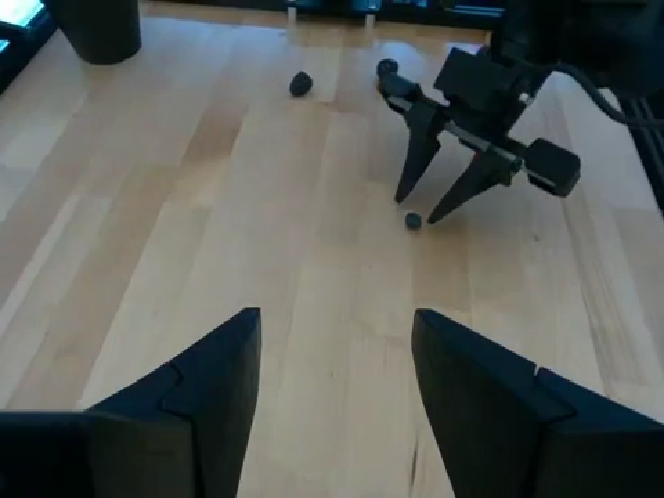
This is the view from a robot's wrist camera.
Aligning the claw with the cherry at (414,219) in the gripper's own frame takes 10 cm to the right and 5 cm down.
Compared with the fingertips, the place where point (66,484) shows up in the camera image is lower.
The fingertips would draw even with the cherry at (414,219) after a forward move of 30 cm.
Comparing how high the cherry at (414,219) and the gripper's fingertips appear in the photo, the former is higher.
